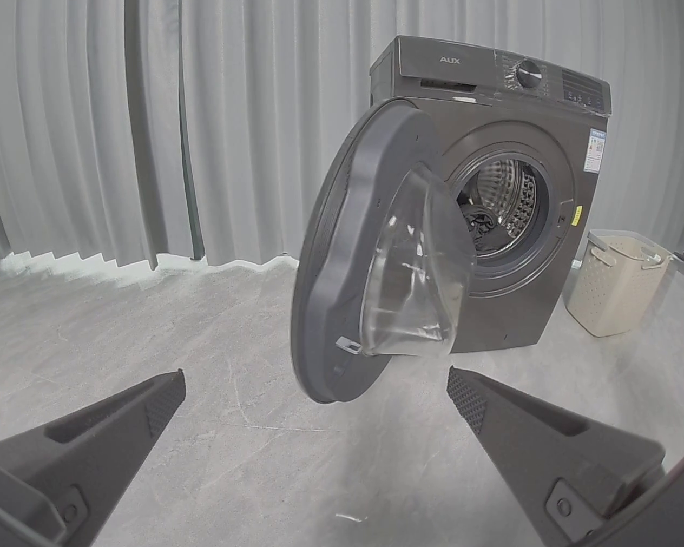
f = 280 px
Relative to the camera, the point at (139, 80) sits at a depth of 74 centimetres.
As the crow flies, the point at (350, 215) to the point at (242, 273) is 109 centimetres.
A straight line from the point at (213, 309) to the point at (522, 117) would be 112 centimetres long.
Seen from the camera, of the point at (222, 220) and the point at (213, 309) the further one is the point at (222, 220).
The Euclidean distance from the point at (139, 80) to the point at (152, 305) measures 90 centimetres.
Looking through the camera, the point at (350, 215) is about 25 centimetres away.
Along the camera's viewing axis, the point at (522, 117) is 50 centimetres out.
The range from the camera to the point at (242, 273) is 124 centimetres.
